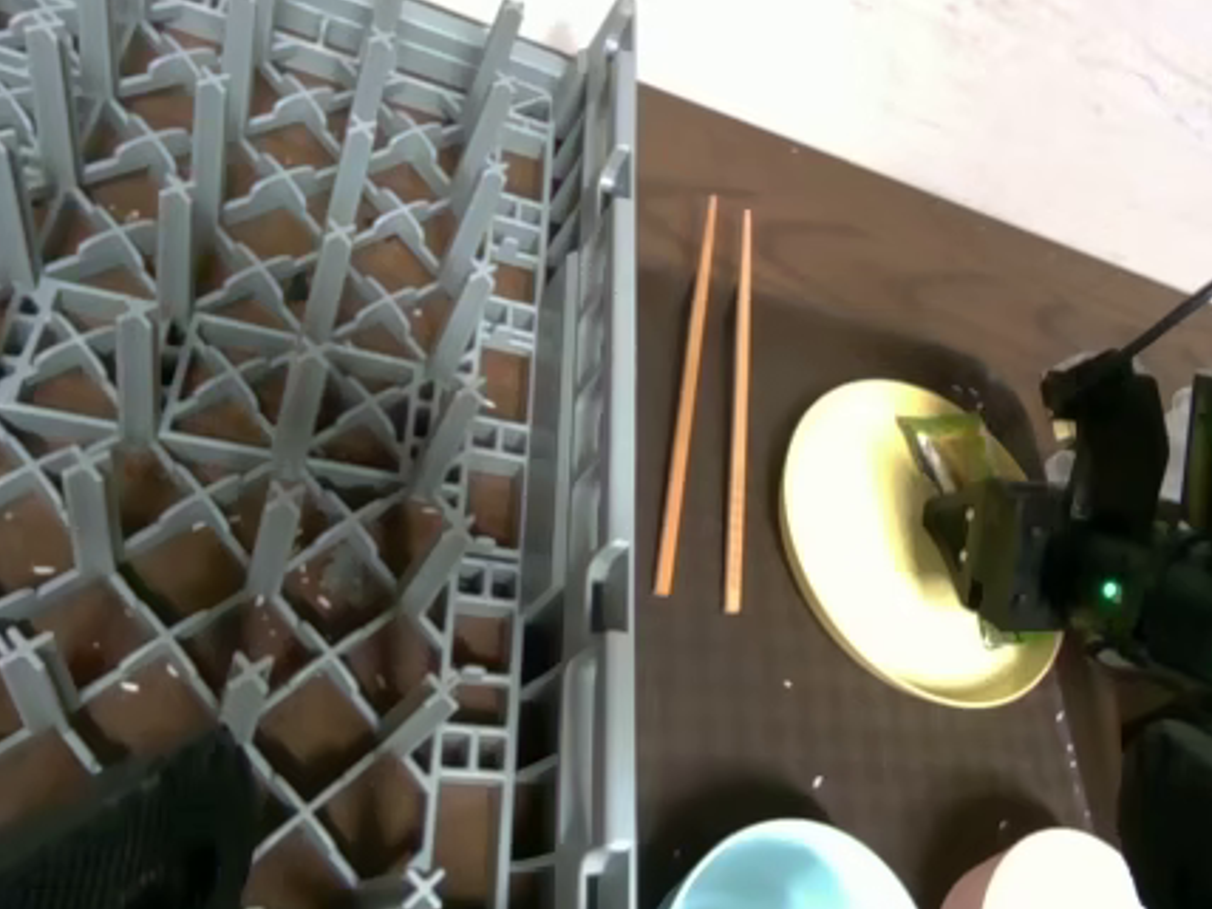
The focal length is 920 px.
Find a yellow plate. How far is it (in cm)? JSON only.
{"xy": [867, 562], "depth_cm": 48.0}
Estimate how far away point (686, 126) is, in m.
0.588
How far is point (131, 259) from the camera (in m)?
0.364
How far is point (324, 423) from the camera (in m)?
0.377
